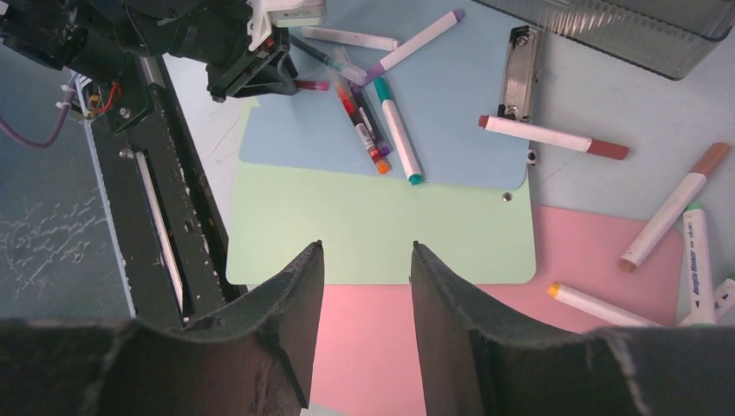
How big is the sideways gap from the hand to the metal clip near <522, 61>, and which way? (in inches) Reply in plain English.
5.5 inches right to line up with the metal clip near <522, 61>.
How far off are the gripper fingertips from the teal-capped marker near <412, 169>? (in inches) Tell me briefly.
Something like 8.0 inches.
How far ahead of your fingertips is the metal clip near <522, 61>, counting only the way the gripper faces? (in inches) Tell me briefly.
Roughly 9.3 inches.
